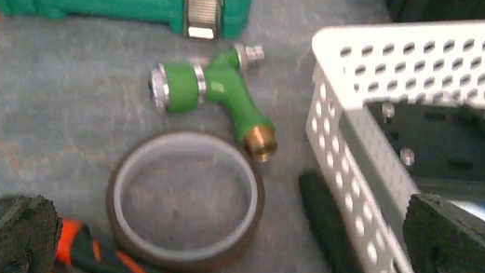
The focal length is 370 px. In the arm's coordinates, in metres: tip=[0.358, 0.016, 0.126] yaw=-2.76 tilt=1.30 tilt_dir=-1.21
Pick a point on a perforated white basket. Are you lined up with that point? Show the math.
Perforated white basket: pixel (457, 61)
Where the gripper would land if lowered straight down: below the picture
Error right in the picture: about 0.155 m
Error up in the picture: about 0.171 m
Picture right, in the arm's axes = (cos(yaw), sin(yaw)) = (cos(-2.76), sin(-2.76)) = (-0.928, -0.372)
Picture up, in the arm's axes = (-sin(yaw), cos(yaw)) = (0.372, -0.928)
Move = error right * picture right + error up * picture up = 0.155 * (-0.928, -0.372) + 0.171 * (0.372, -0.928) = (-0.080, -0.216) m
New position = tip + move = (0.358, 0.016) + (-0.080, -0.216) = (0.278, -0.200) m
Length of the move = sqrt((-0.080)^2 + (-0.216)^2) = 0.230 m
Lined up (within 0.02 m)? 0.230 >= 0.02, so no
